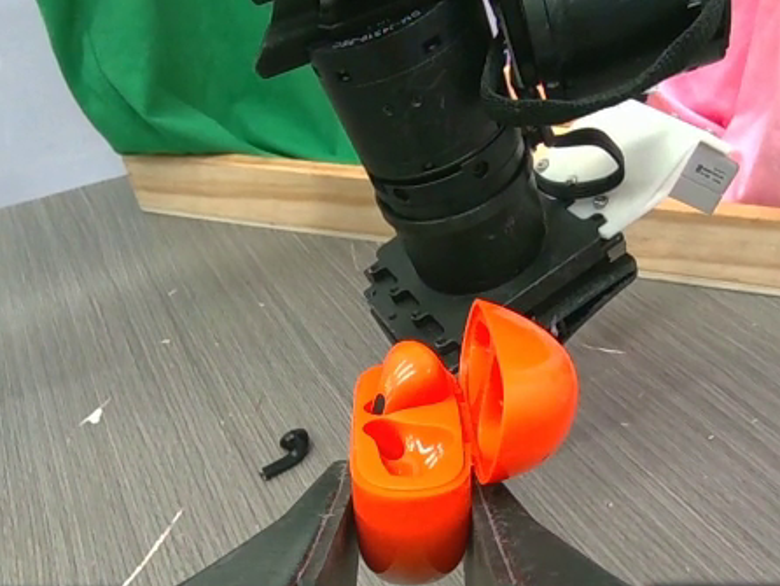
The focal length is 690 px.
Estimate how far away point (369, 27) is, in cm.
19.4
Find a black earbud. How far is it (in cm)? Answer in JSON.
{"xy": [285, 453], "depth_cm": 35.4}
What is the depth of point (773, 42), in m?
0.451
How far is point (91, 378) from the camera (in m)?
0.408
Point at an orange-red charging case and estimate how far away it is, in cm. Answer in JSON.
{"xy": [417, 476], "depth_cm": 11.1}
